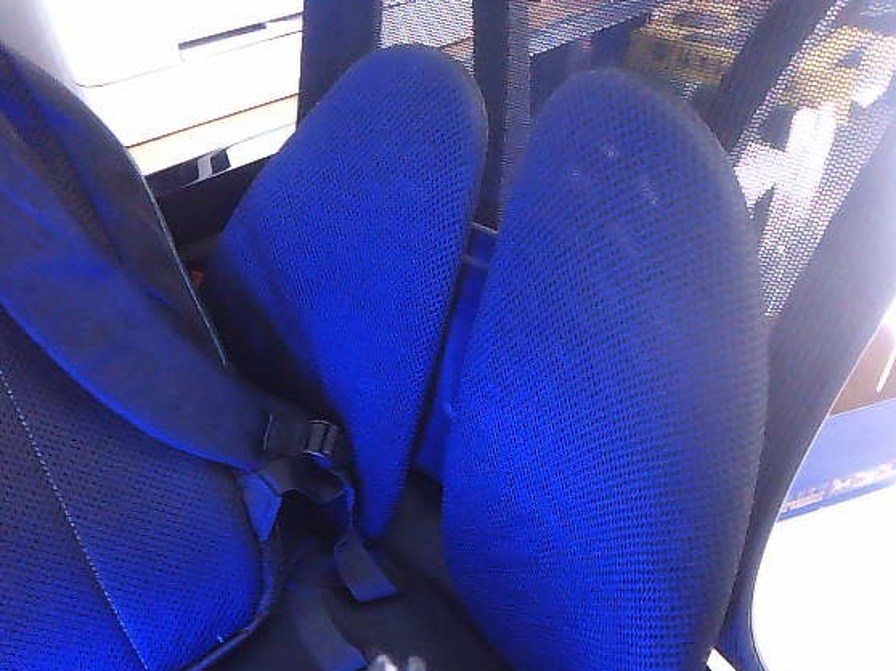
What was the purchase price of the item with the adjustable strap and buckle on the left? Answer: The price cannot be determined from the photo.
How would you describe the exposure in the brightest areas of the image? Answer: Overexposed and washed out to white.
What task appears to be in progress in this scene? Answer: No clear task is evident.
Is the backpack near x=76, y=482 less than 550 millimeters from the gripper's fingertips? Answer yes or no. Answer: Yes.
